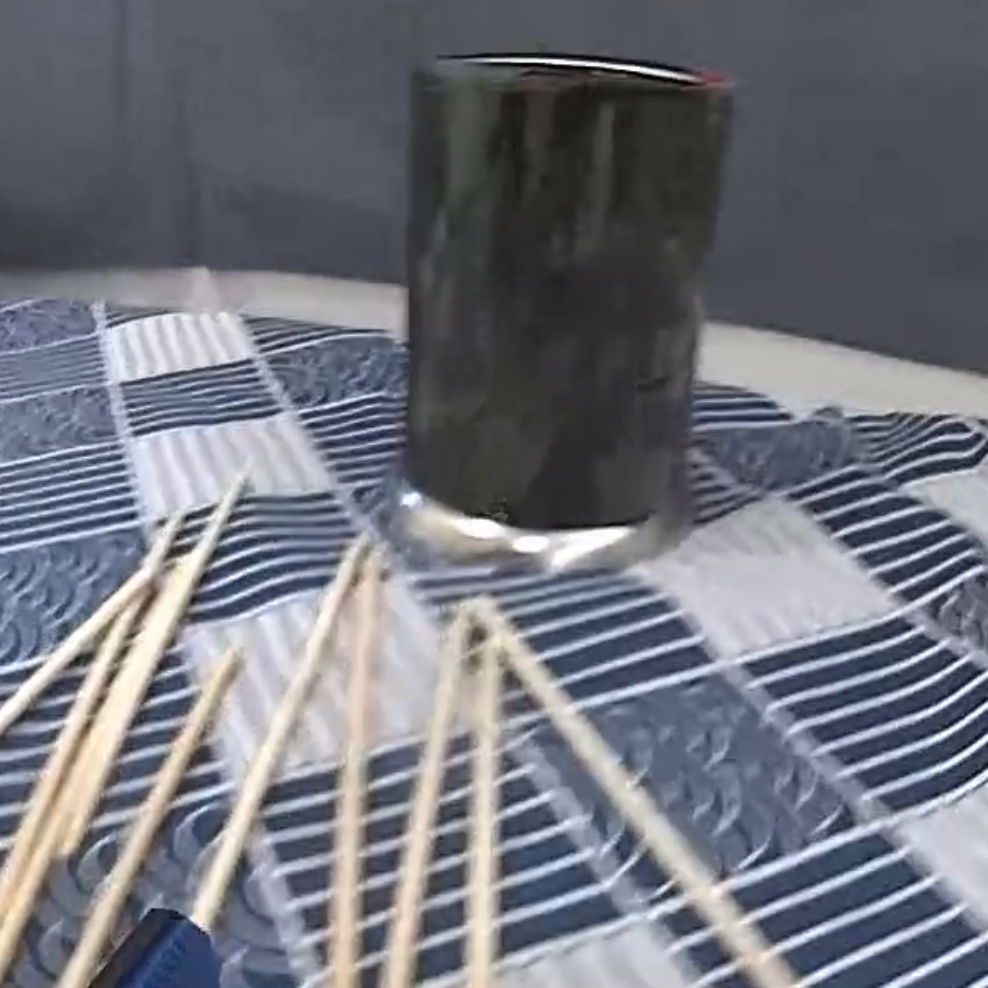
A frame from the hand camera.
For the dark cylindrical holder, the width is 96 mm.
